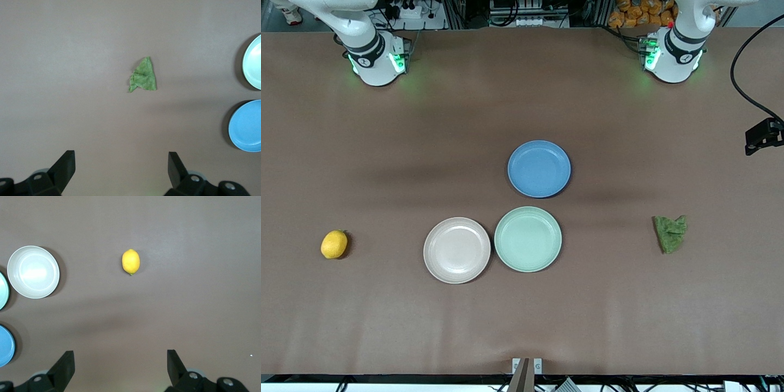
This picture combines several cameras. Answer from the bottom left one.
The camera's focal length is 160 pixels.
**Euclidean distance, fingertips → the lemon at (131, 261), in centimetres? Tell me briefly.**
I estimate 42.1 centimeters.

